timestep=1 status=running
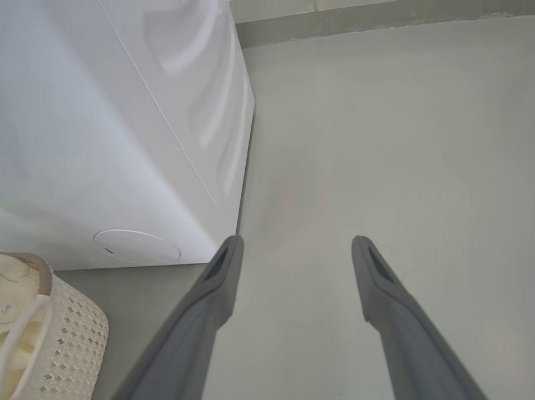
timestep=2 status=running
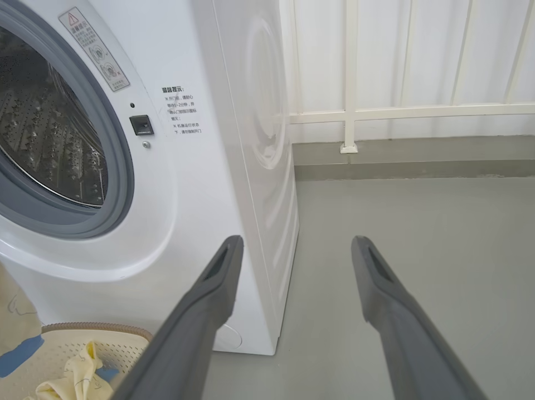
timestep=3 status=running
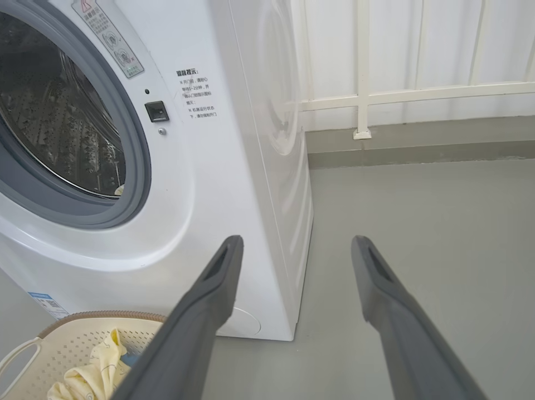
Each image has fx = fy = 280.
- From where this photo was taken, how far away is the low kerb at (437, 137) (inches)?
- That's 36.0 in.
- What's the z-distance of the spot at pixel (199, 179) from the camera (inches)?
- About 12.8 in from the camera.
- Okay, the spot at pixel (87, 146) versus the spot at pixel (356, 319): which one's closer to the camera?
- The spot at pixel (356, 319) is closer.
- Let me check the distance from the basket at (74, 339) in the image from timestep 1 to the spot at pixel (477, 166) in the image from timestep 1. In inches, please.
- roughly 23.8 in
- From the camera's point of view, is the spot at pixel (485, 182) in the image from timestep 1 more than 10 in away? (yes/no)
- Yes.
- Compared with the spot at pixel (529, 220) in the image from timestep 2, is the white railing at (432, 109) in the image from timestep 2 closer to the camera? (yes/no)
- No.
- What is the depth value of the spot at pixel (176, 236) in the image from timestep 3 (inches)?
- Depth: 15.5 in.
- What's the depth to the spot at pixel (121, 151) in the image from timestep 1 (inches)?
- The spot at pixel (121, 151) in the image from timestep 1 sits about 8.8 in away.
